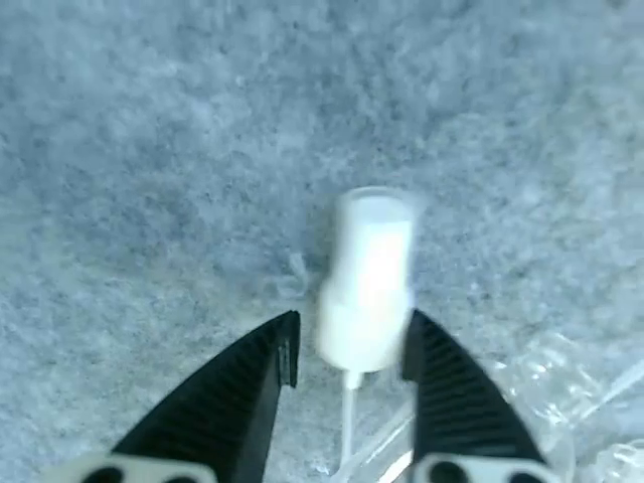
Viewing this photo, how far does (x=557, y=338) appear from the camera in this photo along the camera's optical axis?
0.408 ft

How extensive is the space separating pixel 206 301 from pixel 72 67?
0.215 feet

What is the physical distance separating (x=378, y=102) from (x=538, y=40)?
0.034 m

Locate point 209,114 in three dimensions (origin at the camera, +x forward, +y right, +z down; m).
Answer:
(0.105, -0.029, -0.030)

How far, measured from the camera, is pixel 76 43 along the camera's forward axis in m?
0.100

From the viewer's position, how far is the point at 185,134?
10.7cm

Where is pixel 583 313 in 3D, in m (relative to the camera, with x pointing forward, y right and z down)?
(0.120, 0.066, 0.019)

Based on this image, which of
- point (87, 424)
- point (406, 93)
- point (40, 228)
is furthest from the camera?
point (87, 424)

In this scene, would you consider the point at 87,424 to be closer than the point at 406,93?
No

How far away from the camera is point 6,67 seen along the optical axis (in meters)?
0.103

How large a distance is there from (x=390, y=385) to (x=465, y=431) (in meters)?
0.052

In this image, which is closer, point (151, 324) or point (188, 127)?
point (188, 127)

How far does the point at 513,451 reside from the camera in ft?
0.266

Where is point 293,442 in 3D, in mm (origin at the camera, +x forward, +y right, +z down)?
(150, -13, 66)

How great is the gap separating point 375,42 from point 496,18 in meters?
0.025

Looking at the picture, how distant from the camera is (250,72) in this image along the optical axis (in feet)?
0.329

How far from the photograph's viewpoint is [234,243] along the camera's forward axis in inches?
4.69

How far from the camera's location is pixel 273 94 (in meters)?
0.102

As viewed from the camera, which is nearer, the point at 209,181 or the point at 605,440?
the point at 209,181

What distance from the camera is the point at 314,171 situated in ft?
0.358

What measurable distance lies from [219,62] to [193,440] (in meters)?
0.077

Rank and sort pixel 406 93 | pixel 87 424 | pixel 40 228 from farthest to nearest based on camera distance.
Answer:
pixel 87 424, pixel 40 228, pixel 406 93
